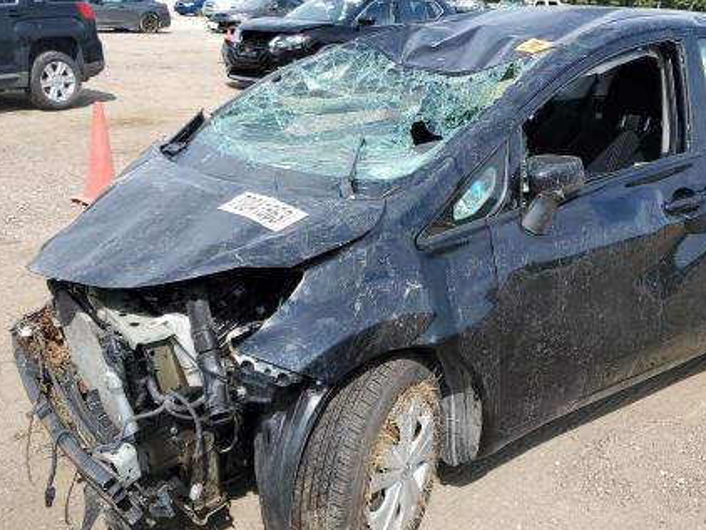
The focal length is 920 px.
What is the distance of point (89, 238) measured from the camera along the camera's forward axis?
3260 millimetres

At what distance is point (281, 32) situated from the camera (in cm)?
1409

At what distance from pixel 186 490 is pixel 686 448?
2194 mm

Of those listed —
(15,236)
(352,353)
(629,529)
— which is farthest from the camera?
(15,236)

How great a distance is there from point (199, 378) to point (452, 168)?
1.07 metres

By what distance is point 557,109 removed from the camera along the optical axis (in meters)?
3.96

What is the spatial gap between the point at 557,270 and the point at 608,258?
0.27 m

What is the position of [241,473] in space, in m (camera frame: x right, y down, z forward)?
(-0.37, 0.69, 3.08)

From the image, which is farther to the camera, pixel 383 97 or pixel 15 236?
pixel 15 236

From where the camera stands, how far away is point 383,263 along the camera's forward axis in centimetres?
285

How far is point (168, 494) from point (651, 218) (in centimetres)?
206

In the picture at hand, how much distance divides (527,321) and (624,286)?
1.76 feet

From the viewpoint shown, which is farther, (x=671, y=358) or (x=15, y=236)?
(x=15, y=236)

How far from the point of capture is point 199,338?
2749mm

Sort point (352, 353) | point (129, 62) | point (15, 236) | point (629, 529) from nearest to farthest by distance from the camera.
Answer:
point (352, 353) → point (629, 529) → point (15, 236) → point (129, 62)

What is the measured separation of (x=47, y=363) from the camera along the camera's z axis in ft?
11.2

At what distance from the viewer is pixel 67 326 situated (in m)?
3.28

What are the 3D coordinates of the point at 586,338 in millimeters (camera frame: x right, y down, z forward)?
(871, 275, 3394)

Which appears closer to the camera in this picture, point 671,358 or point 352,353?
point 352,353

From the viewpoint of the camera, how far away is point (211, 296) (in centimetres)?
296

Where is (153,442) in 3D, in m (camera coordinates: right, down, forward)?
(-0.58, 0.52, 2.75)

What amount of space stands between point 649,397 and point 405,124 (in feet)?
6.10

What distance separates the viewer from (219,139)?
3950 mm
